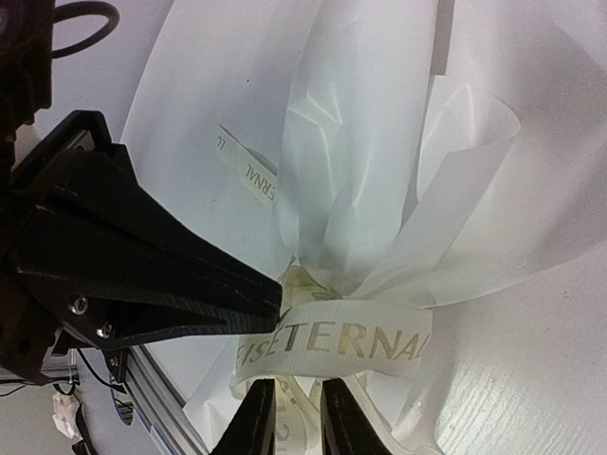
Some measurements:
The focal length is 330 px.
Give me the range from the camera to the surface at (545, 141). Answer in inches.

Around 5.0 in.

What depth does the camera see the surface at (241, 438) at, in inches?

I'd estimate 2.5 in.

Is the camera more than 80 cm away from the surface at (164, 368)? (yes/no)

No.

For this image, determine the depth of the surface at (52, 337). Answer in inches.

Approximately 3.5 in.

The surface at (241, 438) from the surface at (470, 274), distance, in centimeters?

13.1 cm

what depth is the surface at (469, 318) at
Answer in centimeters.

Looks like 14.8 cm.

